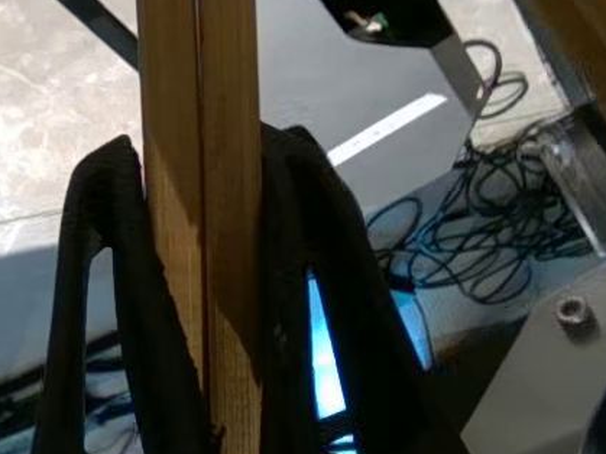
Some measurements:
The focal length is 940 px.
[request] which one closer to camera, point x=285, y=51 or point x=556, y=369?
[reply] Point x=556, y=369.
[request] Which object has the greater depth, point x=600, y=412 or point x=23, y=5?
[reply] Point x=23, y=5.
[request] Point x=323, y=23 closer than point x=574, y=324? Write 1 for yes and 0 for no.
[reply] 0
